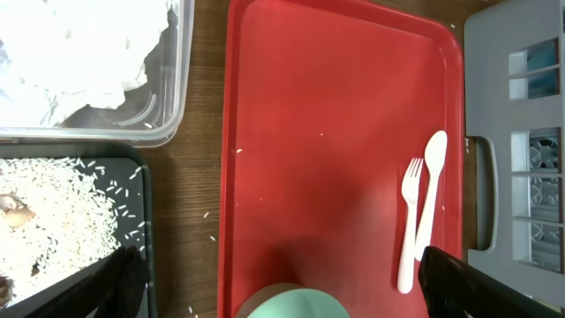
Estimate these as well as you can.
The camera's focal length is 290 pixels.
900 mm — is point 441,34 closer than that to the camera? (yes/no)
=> yes
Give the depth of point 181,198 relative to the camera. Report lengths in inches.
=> 10.0 in from the camera.
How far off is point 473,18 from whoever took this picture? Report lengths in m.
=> 0.377 m, roughly.
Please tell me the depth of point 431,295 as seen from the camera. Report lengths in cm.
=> 8.8 cm, roughly.
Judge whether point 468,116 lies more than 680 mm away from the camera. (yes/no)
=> no
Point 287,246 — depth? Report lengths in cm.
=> 28.8 cm or so.
